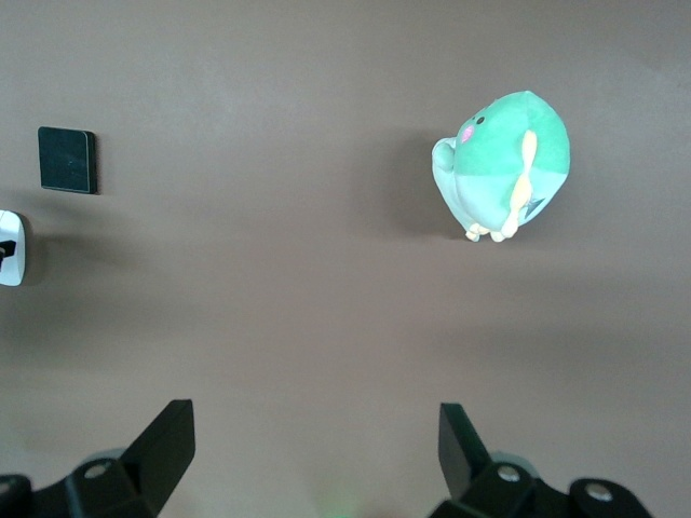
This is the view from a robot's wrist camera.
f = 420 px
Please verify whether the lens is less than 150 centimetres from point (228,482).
Yes.

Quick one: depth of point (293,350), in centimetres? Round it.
61 centimetres.

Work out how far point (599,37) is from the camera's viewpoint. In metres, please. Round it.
0.49 metres.

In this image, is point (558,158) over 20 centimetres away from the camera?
Yes.

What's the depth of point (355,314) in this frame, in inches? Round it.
23 inches.

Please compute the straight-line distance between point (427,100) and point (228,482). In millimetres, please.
654 millimetres.

